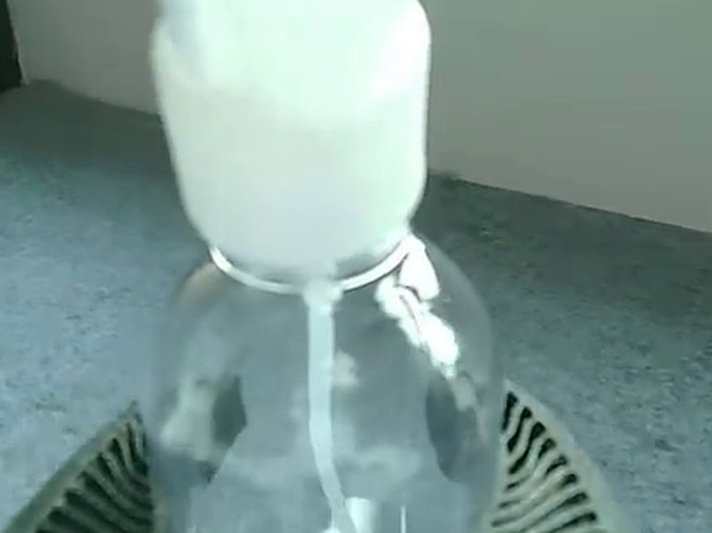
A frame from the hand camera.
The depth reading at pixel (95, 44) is 26.4 inches.
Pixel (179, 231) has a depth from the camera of 17.8 inches.
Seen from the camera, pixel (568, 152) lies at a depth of 18.3 inches.
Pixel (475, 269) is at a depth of 16.0 inches.
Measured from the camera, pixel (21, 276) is 16.1 inches away.
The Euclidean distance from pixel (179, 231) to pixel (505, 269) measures 7.6 inches.
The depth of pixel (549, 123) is 18.2 inches.
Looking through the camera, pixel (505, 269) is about 16.0 inches away.
